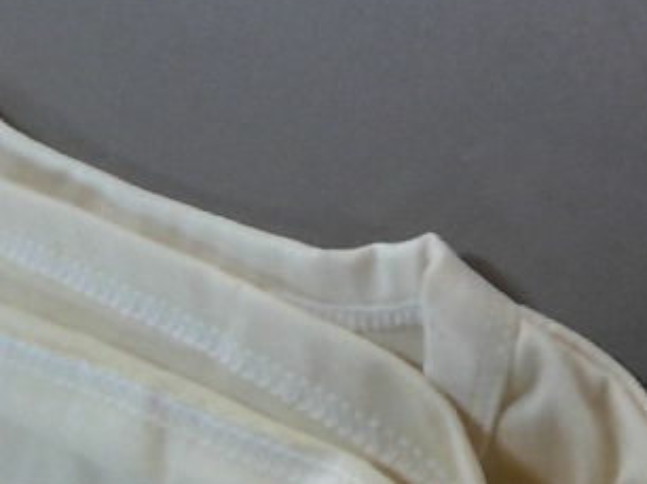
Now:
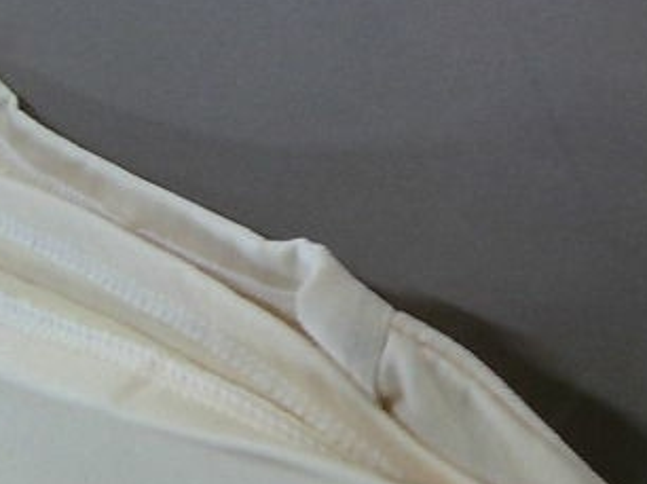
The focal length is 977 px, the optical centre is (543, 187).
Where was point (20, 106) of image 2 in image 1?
out of view
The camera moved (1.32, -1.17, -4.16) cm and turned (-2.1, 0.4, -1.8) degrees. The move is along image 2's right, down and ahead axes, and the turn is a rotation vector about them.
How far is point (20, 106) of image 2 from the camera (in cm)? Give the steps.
Match in image 1: out of view, so can't triangulate
Depth by eye ≈ 26.9 cm
